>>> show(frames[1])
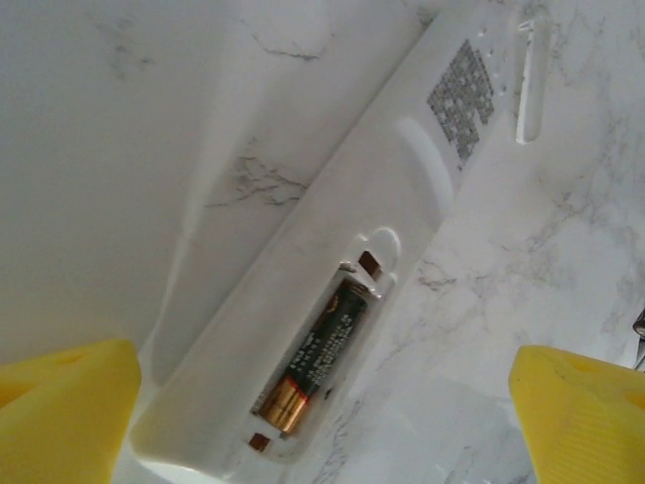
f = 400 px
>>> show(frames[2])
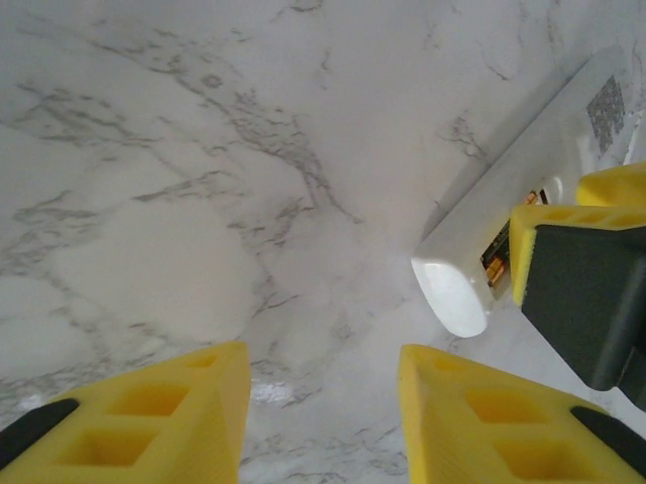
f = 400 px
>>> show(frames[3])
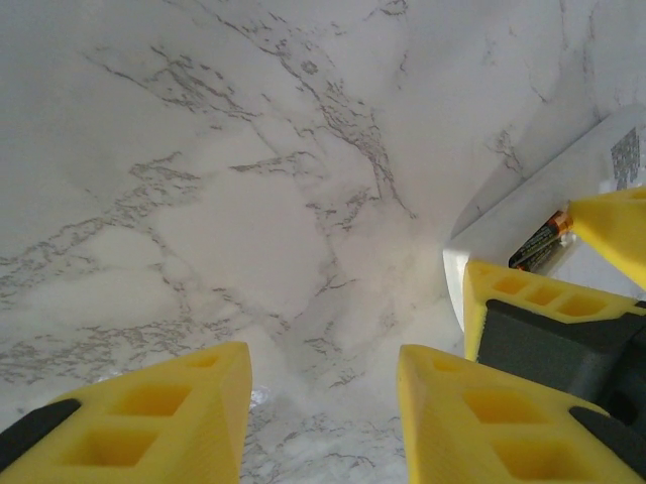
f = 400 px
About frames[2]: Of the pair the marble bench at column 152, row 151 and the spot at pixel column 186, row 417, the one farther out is the marble bench at column 152, row 151.
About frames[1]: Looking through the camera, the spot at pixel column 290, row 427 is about 0.102 m away.
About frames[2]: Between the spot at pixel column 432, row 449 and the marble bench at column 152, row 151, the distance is 0.101 m.
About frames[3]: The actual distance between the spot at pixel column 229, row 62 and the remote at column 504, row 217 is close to 0.137 m.
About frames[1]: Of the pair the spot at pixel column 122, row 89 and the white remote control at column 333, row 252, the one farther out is the white remote control at column 333, row 252.
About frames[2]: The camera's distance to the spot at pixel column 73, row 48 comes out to 0.098 m.
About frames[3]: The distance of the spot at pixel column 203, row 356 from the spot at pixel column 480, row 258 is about 0.125 m.
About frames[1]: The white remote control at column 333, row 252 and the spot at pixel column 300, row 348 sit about 0.027 m from each other.
